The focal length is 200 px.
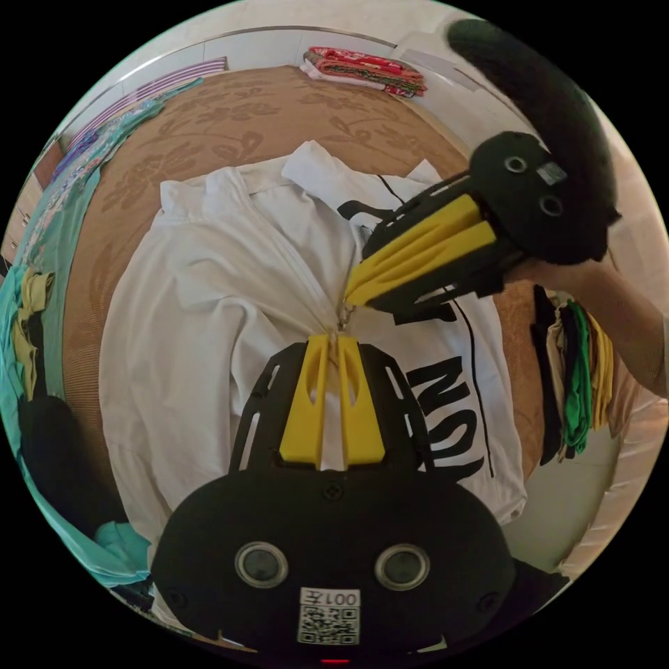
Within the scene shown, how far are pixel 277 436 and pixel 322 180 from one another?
26.7cm

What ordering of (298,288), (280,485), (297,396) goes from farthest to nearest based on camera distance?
(298,288) > (297,396) > (280,485)

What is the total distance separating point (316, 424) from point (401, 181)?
323mm

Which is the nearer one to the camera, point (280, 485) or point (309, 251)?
point (280, 485)

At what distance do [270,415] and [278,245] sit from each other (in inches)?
6.71

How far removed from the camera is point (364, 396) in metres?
0.084

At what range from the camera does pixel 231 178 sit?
18.0 cm

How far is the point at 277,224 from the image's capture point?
0.187 meters

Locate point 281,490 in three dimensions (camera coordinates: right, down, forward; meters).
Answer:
(-0.016, 0.043, 0.046)

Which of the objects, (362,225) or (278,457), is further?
(362,225)

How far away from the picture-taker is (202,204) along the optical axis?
0.586 ft

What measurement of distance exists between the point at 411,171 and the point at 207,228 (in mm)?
361

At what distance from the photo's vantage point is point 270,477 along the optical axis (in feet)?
0.161

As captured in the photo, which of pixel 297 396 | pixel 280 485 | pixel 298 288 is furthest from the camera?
pixel 298 288

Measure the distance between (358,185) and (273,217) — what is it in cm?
11.9

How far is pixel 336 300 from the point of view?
185mm

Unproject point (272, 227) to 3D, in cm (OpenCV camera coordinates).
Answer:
(-7.1, -12.2, 18.5)

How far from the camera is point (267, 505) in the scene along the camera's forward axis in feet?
0.136

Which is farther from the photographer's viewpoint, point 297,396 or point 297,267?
point 297,267

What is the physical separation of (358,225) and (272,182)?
0.129m

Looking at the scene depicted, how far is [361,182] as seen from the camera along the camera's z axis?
0.212 metres

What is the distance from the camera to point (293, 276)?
0.588ft

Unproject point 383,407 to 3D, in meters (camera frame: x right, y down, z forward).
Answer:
(0.019, 0.028, 0.079)
